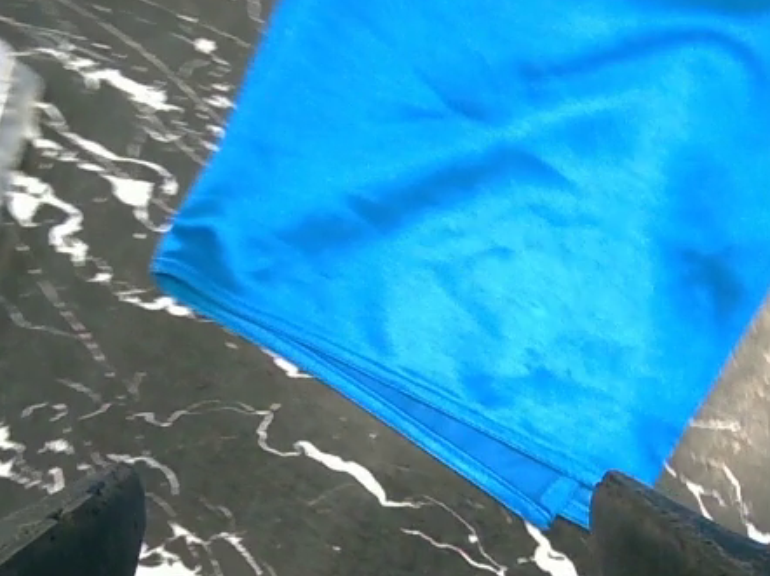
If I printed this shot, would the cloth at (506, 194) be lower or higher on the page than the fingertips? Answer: higher
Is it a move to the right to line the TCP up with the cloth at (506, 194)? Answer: yes
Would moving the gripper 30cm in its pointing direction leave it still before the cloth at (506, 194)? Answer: no
